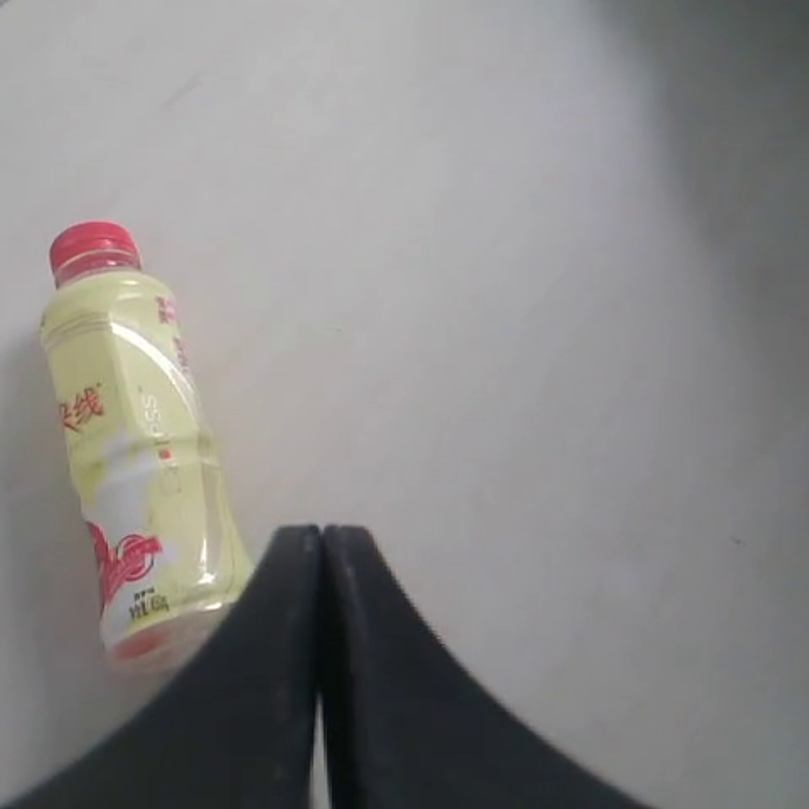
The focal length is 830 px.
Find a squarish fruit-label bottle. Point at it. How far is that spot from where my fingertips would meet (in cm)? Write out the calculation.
Where the fingertips would meet: at (331, 587), depth: about 12.0 cm
Squarish fruit-label bottle: at (172, 560), depth: about 31.2 cm
Ahead = object depth - fingertip depth = 31.2 - 12.0 = 19.2 cm
Right of the fingertips: about -5.7 cm
Down from the fingertips: about 4.1 cm
Distance = sqrt(ahead^2 + right^2 + down^2) = sqrt(19.2^2 + (-5.7)^2 + 4.1^2) = 20.4 cm
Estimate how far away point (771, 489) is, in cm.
36.9
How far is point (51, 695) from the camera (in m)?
0.351
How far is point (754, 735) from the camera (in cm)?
32.9
